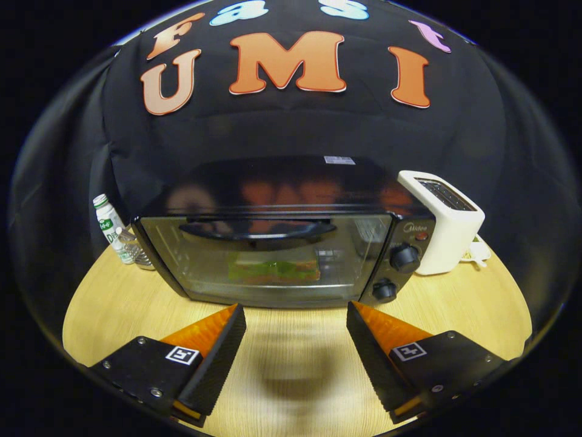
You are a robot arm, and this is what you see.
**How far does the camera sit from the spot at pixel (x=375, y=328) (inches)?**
The camera is 3.7 in from the spot at pixel (x=375, y=328).

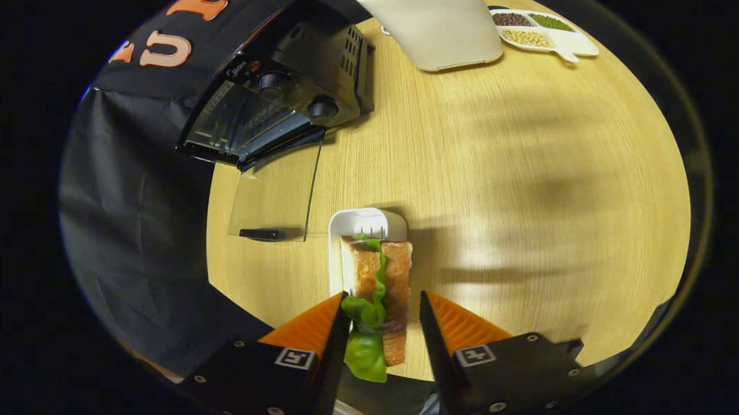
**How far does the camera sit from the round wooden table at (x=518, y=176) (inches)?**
The camera is 6.9 in from the round wooden table at (x=518, y=176).

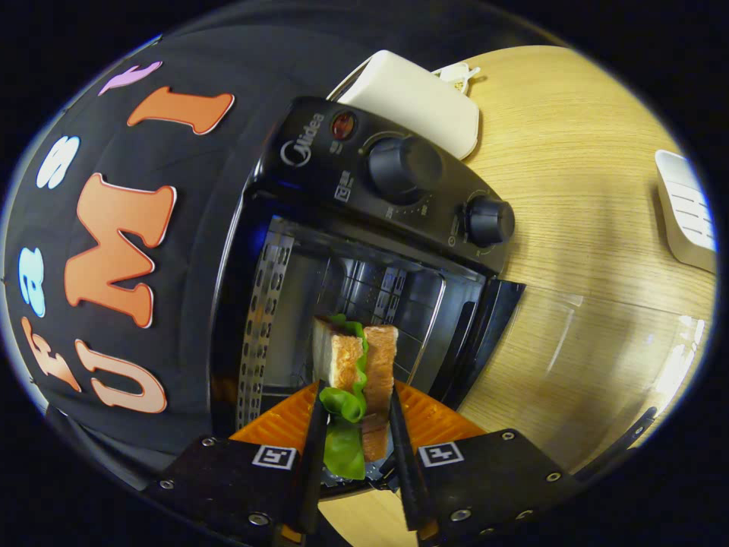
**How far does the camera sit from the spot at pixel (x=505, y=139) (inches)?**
The camera is 7.8 in from the spot at pixel (x=505, y=139).

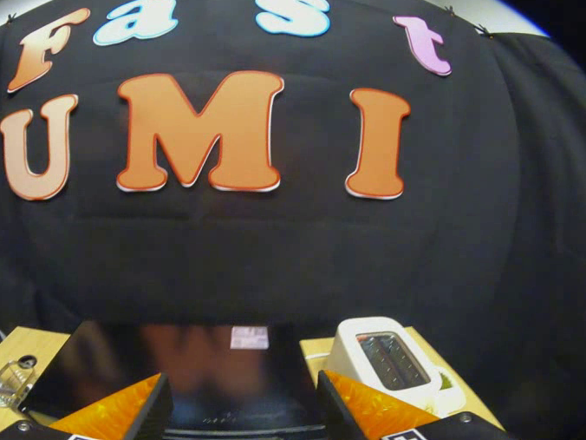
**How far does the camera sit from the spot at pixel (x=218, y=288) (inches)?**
The camera is 24.0 in from the spot at pixel (x=218, y=288).

